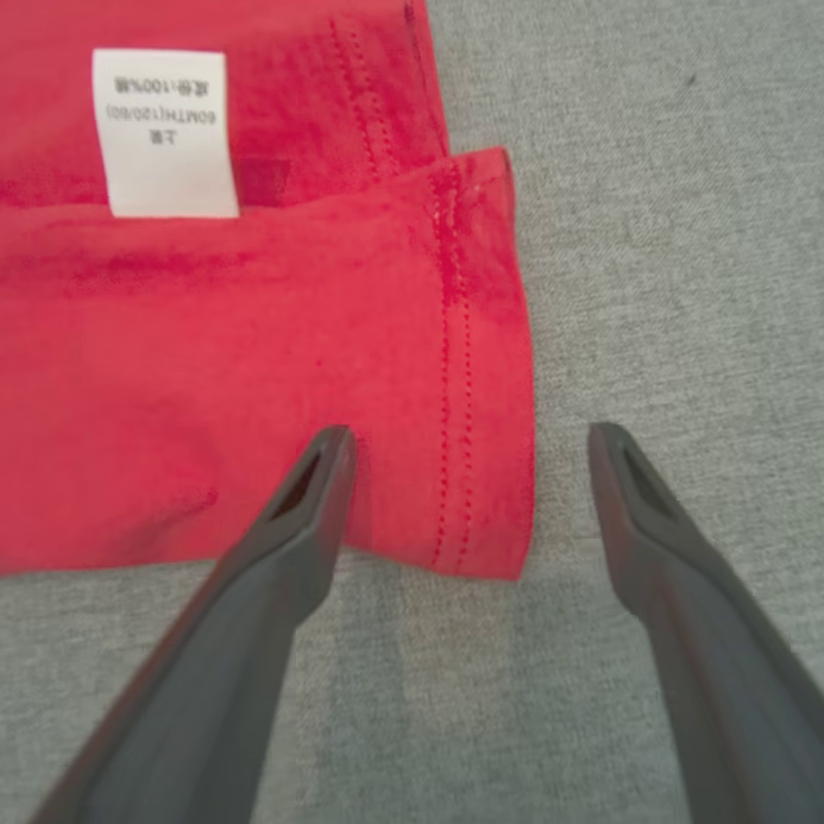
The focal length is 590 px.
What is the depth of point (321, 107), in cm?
13.8
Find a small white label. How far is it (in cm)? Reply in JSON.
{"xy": [159, 88], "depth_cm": 11.1}
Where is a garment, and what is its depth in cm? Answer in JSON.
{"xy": [17, 382], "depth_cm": 12.8}
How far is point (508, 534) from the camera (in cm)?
11.9
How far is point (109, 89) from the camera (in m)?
0.11
